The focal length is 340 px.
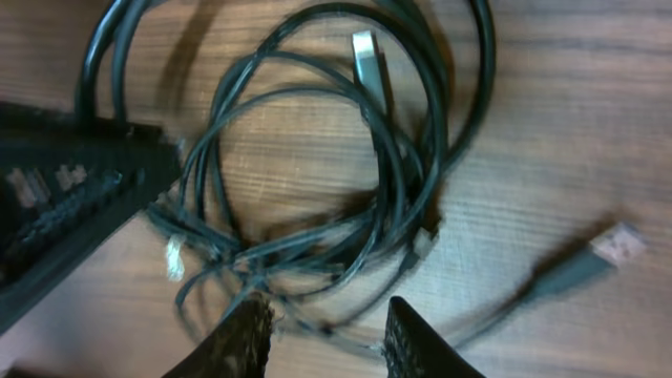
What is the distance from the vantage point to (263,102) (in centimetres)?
14.6

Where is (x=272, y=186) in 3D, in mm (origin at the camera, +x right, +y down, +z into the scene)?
(-29, 0, 163)

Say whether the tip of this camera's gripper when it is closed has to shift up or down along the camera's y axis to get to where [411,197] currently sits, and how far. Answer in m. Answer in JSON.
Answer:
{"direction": "up", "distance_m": 0.031}

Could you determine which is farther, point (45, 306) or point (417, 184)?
point (45, 306)

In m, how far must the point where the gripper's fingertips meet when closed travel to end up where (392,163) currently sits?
0.062

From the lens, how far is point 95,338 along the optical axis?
29.6 centimetres

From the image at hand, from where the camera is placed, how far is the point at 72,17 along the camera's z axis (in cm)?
15.9

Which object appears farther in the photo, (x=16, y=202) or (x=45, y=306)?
(x=45, y=306)

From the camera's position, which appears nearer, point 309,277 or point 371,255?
point 371,255

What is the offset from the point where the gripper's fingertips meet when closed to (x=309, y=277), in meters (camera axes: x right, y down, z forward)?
(-0.012, 0.013, 0.085)

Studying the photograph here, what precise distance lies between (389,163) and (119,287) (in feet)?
0.742

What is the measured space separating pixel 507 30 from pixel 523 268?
0.301 ft

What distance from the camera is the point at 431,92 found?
11.8 cm

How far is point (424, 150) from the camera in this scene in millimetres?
130

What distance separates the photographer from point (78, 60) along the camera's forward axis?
169 millimetres

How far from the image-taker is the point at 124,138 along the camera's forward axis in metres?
0.119

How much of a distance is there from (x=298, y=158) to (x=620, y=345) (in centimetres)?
15.6

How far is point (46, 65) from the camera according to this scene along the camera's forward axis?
0.177 metres

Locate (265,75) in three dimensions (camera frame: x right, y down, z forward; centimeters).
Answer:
(-2.8, -4.6, 14.0)

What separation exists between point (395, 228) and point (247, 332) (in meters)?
0.083

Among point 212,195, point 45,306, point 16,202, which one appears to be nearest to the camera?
point 16,202

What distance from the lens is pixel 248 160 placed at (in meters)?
0.161

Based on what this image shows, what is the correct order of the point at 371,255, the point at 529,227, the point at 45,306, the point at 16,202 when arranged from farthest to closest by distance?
the point at 45,306, the point at 371,255, the point at 529,227, the point at 16,202

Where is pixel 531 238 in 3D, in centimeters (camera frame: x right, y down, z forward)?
(7.8, 2.0, 13.3)

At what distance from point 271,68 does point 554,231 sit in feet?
0.419

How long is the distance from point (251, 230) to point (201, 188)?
3.3cm

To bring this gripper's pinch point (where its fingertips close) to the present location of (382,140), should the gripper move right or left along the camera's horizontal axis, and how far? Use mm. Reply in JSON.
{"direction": "right", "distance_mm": 19}
